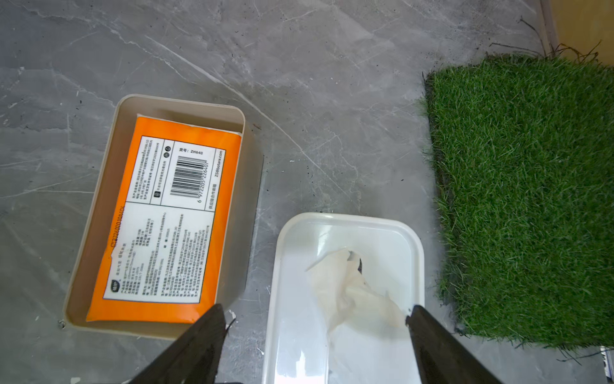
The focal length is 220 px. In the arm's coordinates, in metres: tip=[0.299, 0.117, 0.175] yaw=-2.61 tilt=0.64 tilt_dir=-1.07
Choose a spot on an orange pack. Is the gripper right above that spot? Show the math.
Orange pack: at (166, 216)
Going straight down, the gripper lands at: (311, 278)
Error right in the picture ≈ -0.121 m
Error up in the picture ≈ 0.045 m
Picture right, in the arm's axes = (cos(yaw), sin(yaw)) = (cos(-2.61), sin(-2.61)) = (-0.862, -0.507)
Picture up, in the arm's axes = (-sin(yaw), cos(yaw)) = (0.507, -0.862)
Move = error right * picture right + error up * picture up = -0.121 * (-0.862, -0.507) + 0.045 * (0.507, -0.862) = (0.127, 0.023) m
New position = tip + move = (0.299, 0.117) + (0.127, 0.023) = (0.426, 0.140) m
Distance to move = sqrt(0.127^2 + 0.023^2) = 0.129 m
Lined up (within 0.02 m)? 0.129 >= 0.02, so no
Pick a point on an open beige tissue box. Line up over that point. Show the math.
Open beige tissue box: at (247, 200)
Going straight down, the gripper lands at: (311, 278)
Error right in the picture ≈ -0.068 m
Error up in the picture ≈ 0.066 m
Picture right, in the arm's axes = (cos(yaw), sin(yaw)) = (cos(-2.61), sin(-2.61)) = (-0.862, -0.507)
Picture up, in the arm's axes = (-sin(yaw), cos(yaw)) = (0.507, -0.862)
Move = error right * picture right + error up * picture up = -0.068 * (-0.862, -0.507) + 0.066 * (0.507, -0.862) = (0.092, -0.022) m
New position = tip + move = (0.299, 0.117) + (0.092, -0.022) = (0.391, 0.095) m
Distance to move = sqrt(0.092^2 + (-0.022)^2) = 0.095 m
Lined up already (within 0.02 m)? 0.095 >= 0.02, so no
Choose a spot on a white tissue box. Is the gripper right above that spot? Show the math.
White tissue box: at (348, 229)
Going straight down, the gripper lands at: (311, 278)
Error right in the picture ≈ 0.031 m
Error up in the picture ≈ 0.037 m
Picture right, in the arm's axes = (cos(yaw), sin(yaw)) = (cos(-2.61), sin(-2.61)) = (-0.862, -0.507)
Picture up, in the arm's axes = (-sin(yaw), cos(yaw)) = (0.507, -0.862)
Move = error right * picture right + error up * picture up = 0.031 * (-0.862, -0.507) + 0.037 * (0.507, -0.862) = (-0.008, -0.048) m
New position = tip + move = (0.299, 0.117) + (-0.008, -0.048) = (0.291, 0.069) m
Distance to move = sqrt((-0.008)^2 + (-0.048)^2) = 0.049 m
Lined up (within 0.02 m)? 0.049 >= 0.02, so no
